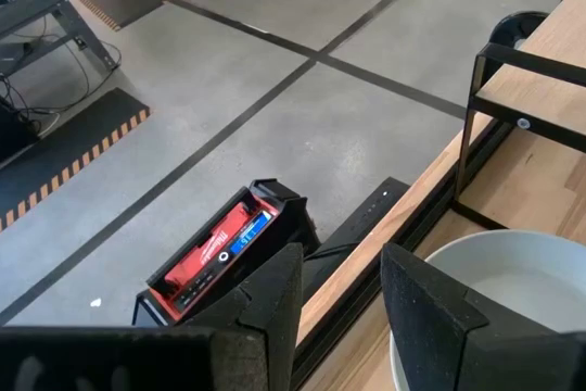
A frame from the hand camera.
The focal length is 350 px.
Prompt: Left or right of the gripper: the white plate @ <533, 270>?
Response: right

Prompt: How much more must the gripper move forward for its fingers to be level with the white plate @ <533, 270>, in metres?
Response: 0.158

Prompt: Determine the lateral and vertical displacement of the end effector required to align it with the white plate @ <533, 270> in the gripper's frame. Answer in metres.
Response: 0.172 right, 0.101 down

